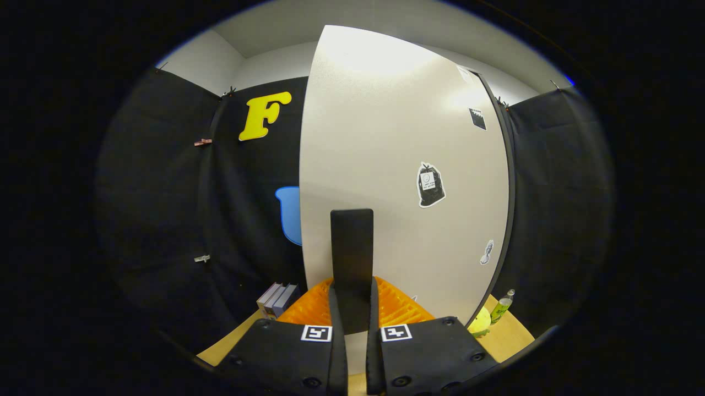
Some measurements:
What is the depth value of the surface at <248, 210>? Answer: about 73.5 cm
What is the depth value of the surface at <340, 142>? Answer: about 16.2 cm
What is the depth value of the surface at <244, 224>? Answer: about 73.4 cm
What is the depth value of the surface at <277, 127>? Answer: about 70.9 cm
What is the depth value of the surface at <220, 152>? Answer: about 70.7 cm
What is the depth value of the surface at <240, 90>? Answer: about 67.8 cm
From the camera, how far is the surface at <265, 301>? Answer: about 41.1 cm
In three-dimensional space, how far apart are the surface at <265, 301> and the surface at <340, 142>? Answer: about 53.1 cm
